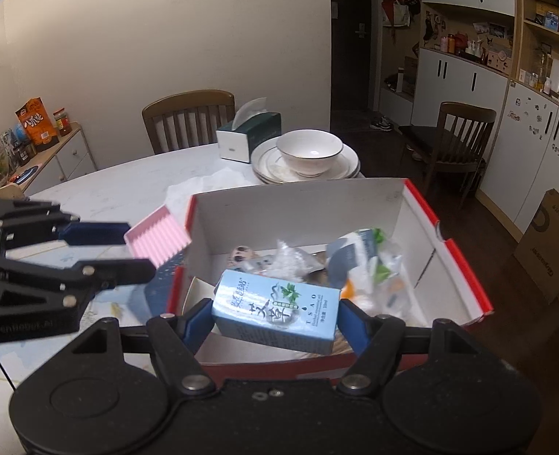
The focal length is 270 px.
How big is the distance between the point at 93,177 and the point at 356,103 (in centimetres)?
297.9

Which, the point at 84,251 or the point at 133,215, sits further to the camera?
the point at 133,215

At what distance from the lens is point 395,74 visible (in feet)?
7.84

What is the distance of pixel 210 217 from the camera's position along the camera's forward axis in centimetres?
33.8

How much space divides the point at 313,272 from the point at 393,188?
15.2 centimetres

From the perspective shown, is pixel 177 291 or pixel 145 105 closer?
pixel 177 291

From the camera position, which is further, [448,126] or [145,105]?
[448,126]

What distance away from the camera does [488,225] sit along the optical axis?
1451 millimetres

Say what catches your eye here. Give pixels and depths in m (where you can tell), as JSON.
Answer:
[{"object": "red-and-white box", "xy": [464, 267], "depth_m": 0.216}, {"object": "pale blue carton", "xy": [277, 310], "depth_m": 0.127}, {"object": "tissue box", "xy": [248, 136], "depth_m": 0.540}, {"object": "bowl", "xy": [309, 151]}, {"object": "table", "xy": [111, 187], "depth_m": 0.559}]

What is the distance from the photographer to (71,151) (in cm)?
93.6

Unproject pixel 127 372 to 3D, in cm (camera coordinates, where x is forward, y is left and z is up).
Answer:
(5.2, 3.7, -3.5)

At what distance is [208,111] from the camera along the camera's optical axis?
1160 millimetres

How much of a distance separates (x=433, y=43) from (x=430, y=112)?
68.6cm

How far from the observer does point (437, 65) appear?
1.68 meters

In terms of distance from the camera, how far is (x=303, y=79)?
1.19 meters

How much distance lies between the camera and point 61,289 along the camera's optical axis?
0.323ft

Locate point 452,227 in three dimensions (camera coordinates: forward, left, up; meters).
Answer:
(1.464, -1.084, 0.013)

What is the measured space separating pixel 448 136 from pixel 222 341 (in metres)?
1.74
